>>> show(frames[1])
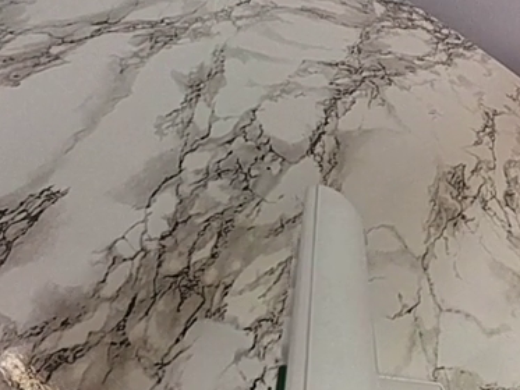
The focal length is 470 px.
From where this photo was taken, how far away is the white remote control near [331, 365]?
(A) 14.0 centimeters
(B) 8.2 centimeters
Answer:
B
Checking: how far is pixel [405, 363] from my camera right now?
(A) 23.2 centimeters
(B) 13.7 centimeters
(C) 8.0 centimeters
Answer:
A
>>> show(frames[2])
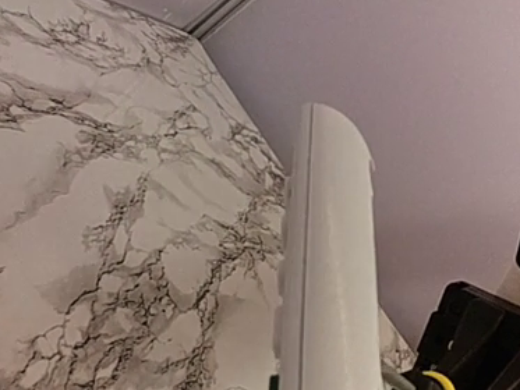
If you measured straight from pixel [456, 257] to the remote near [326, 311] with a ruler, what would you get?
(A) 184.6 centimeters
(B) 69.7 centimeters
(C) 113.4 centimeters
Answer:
B
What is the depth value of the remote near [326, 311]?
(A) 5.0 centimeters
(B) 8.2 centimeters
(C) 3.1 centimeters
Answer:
B
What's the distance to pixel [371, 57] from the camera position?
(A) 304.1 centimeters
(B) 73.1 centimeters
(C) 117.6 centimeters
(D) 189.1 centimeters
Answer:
B
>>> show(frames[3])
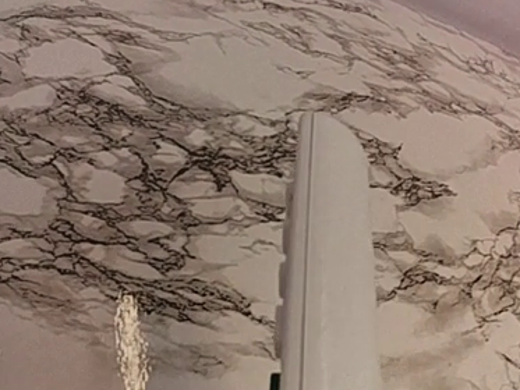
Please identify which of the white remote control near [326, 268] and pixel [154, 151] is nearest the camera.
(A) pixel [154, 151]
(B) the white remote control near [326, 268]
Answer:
B
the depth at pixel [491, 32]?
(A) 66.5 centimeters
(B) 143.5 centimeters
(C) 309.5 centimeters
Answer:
A
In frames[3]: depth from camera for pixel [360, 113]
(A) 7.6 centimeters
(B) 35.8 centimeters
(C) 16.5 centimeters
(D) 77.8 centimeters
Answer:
B
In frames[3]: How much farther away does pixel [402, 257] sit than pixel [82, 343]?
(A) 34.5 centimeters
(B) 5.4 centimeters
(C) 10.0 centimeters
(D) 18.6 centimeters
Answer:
C
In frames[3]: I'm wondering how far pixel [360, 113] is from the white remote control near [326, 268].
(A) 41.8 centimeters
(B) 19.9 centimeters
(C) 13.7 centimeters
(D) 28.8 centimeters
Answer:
D
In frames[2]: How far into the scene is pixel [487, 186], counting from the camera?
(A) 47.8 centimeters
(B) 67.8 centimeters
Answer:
B
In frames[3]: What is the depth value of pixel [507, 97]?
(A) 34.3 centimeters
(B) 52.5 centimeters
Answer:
B
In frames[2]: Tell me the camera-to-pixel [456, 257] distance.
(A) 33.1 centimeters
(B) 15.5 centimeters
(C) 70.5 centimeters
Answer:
C
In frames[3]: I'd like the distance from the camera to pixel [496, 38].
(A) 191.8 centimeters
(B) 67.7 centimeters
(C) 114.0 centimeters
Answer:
B
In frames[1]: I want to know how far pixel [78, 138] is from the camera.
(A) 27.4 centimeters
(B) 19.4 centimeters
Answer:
A
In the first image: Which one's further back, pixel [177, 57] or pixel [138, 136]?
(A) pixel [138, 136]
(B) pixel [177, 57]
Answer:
B
